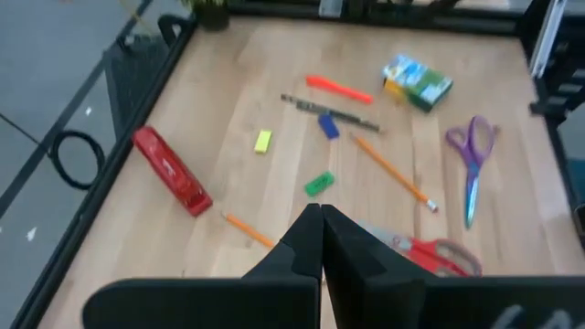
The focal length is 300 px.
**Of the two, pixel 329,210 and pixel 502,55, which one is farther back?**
Pixel 502,55

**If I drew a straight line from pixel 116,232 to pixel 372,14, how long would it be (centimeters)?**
66.5 cm

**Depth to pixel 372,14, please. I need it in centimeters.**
66.1 cm

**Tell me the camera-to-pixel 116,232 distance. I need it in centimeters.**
44.8 cm

